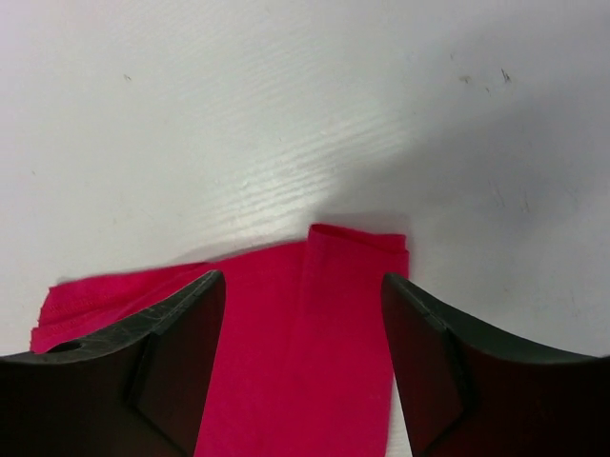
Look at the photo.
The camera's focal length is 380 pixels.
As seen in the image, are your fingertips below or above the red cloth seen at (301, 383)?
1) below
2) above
2
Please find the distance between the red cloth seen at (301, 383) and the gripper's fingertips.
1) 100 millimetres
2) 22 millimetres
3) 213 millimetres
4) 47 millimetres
1
